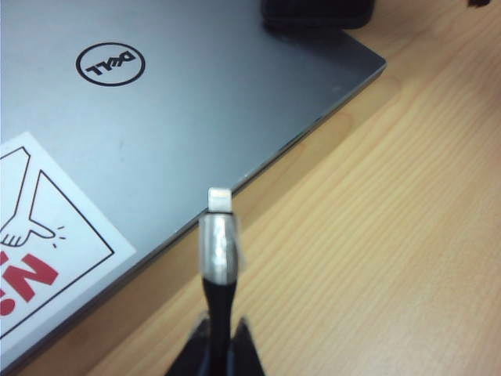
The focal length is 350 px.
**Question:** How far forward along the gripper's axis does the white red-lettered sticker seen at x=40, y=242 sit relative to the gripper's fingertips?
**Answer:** Depth-wise, along the approach, the white red-lettered sticker seen at x=40, y=242 lies in front of the fingers by 0.061 m.

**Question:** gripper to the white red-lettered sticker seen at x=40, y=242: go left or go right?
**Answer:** Relative to the gripper, the white red-lettered sticker seen at x=40, y=242 is on the left.

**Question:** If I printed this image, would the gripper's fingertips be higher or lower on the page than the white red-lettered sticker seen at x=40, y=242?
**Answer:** In the image, the gripper's fingertips appear lower than the white red-lettered sticker seen at x=40, y=242.

